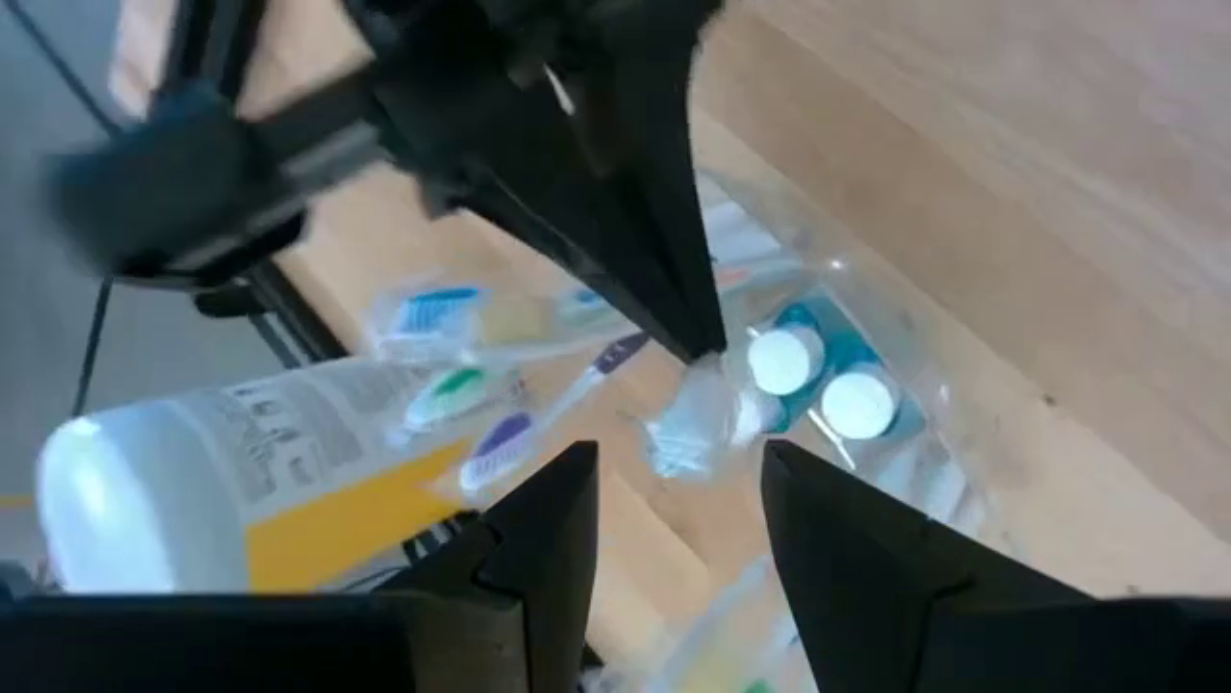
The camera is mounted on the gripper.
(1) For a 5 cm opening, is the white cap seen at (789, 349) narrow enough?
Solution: Yes
